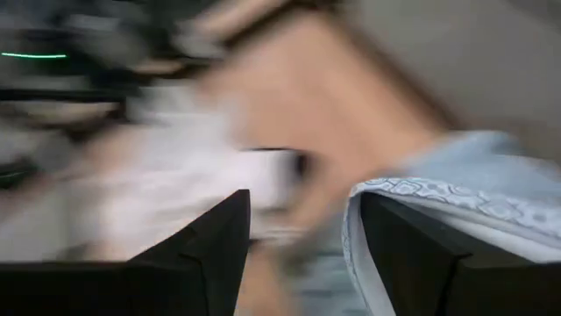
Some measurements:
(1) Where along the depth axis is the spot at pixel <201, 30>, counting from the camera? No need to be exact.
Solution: Approximately 76 centimeters
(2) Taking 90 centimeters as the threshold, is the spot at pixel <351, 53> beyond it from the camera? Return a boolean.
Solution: False
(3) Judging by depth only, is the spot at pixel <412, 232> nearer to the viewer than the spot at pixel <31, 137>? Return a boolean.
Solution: True
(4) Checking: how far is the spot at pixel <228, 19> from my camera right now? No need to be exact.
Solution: Approximately 75 centimeters
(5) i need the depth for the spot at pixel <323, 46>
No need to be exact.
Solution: Approximately 64 centimeters
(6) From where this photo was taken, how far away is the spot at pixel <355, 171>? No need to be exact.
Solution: Approximately 50 centimeters
